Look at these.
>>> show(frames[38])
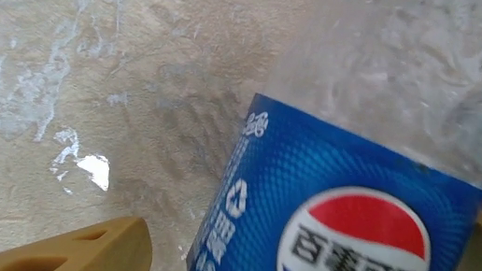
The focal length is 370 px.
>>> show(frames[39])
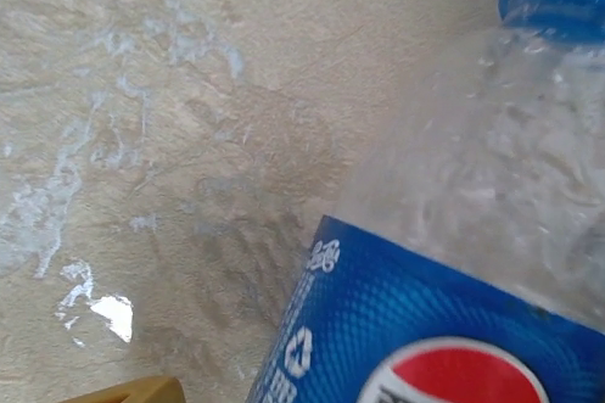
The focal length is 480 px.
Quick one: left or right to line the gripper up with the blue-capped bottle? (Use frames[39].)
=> Right.
